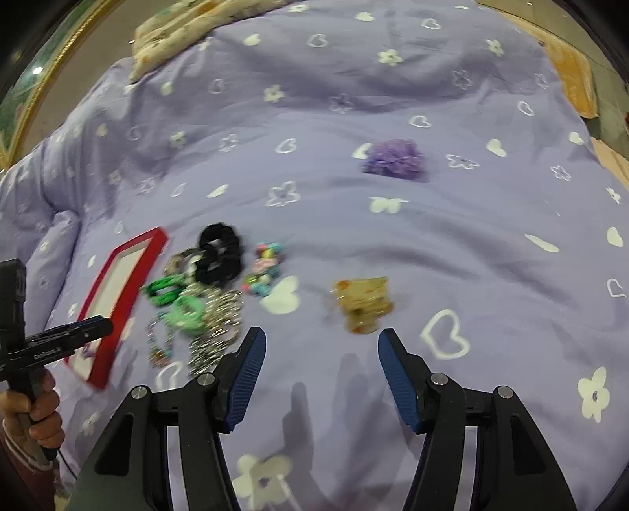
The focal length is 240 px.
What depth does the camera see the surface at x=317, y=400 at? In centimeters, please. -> The surface at x=317, y=400 appears at a camera distance of 14.1 cm.
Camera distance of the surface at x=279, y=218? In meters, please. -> The surface at x=279, y=218 appears at a camera distance of 0.278 m.
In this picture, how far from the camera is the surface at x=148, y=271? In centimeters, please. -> Relative to the camera, the surface at x=148, y=271 sits at a depth of 32.1 cm.
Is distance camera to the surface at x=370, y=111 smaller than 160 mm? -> nope
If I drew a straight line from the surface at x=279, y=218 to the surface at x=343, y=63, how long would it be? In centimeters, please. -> The straight-line distance between the surface at x=279, y=218 and the surface at x=343, y=63 is 33.8 cm.
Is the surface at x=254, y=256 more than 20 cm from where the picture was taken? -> yep
